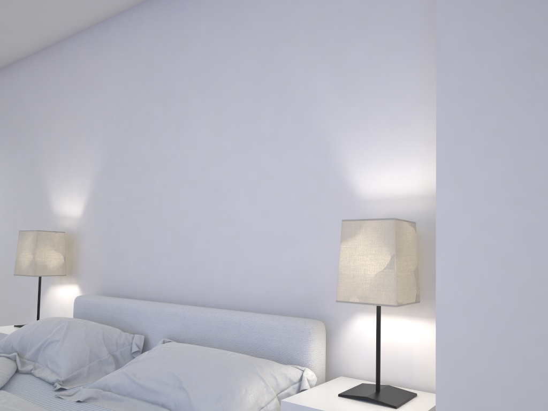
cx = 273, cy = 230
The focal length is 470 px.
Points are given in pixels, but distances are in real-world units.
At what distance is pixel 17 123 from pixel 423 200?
10.3 ft

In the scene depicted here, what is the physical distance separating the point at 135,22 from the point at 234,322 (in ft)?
6.19

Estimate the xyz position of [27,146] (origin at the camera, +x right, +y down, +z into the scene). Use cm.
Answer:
(-179, -61, 344)

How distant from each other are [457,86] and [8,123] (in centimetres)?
345

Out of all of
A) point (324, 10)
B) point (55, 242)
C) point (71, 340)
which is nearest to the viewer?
point (324, 10)

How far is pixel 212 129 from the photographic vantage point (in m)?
2.33

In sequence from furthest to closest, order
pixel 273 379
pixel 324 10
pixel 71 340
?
pixel 71 340
pixel 324 10
pixel 273 379

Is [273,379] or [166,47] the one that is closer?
[273,379]

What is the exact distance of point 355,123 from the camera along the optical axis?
1866mm

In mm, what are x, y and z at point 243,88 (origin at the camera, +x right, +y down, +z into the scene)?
(-142, -672, 2227)

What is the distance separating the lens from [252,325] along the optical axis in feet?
6.23

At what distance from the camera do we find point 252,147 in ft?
7.13

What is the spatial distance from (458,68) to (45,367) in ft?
6.70

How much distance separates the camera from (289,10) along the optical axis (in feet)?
6.87

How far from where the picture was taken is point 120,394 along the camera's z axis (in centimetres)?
177

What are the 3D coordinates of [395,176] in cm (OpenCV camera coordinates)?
(45, -20, 175)

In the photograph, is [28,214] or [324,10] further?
[28,214]

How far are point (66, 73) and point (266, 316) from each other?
233 centimetres

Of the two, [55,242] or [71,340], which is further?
[55,242]

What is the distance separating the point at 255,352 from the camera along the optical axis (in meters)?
1.88

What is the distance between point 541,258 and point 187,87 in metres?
1.88

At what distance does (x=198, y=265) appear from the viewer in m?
2.34

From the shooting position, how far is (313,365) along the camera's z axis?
1745 millimetres
